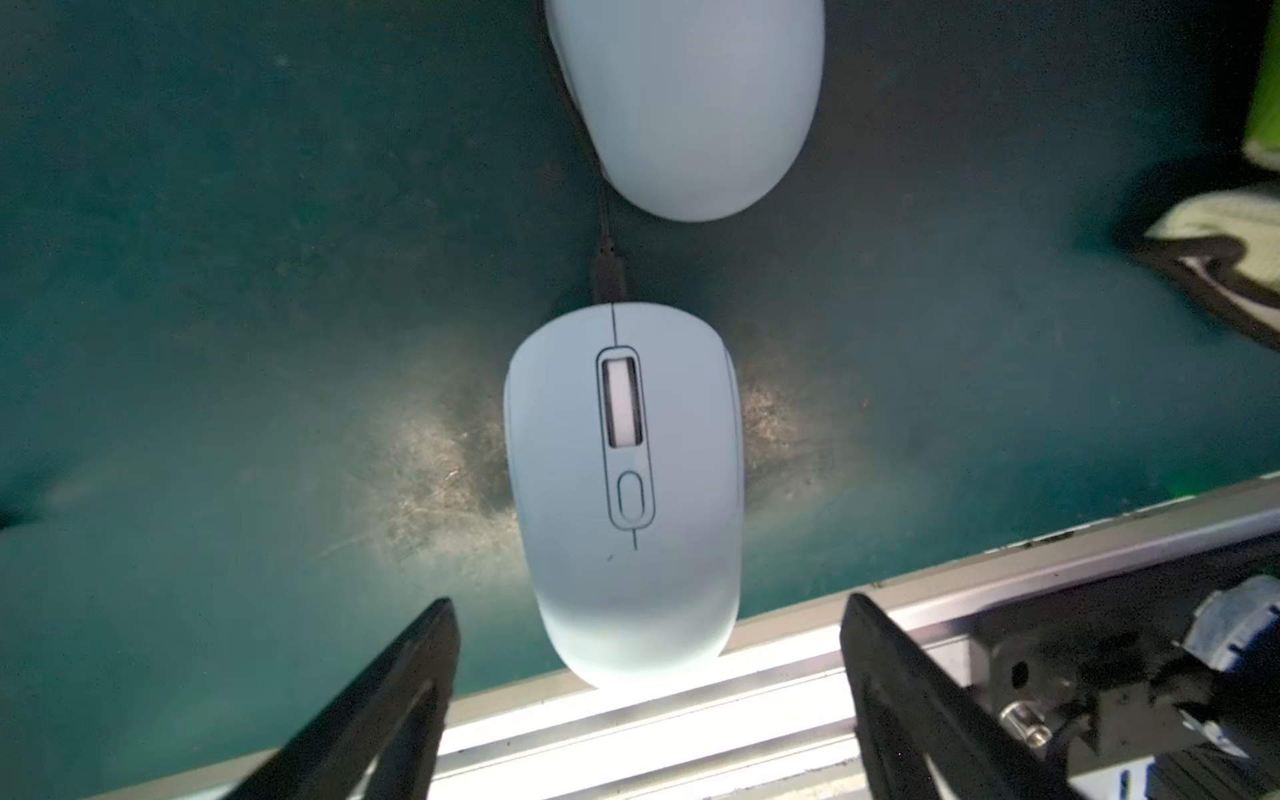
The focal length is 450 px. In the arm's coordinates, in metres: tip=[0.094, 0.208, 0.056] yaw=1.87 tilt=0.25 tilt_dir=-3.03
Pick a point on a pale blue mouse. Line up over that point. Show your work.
Pale blue mouse: at (623, 486)
Going straight down, the gripper lands at: (660, 608)
Error right in the image ≈ -0.009 m
Error up in the image ≈ 0.027 m
Image right, in the arm's axes = (cos(yaw), sin(yaw)) = (cos(1.87), sin(1.87)) = (-0.295, 0.956)
Image up, in the arm's axes = (-sin(yaw), cos(yaw)) = (-0.956, -0.295)
Move = error right × image right + error up × image up = -0.009 × (-0.295, 0.956) + 0.027 × (-0.956, -0.295) = (-0.023, -0.017) m
Goal = tip + move = (0.094, 0.208) + (-0.023, -0.017) = (0.071, 0.191) m
Length of the move = √((-0.023)² + (-0.017)²) = 0.029 m
Lined up before moving (within 0.02 m)? 0.029 ≥ 0.02, so no
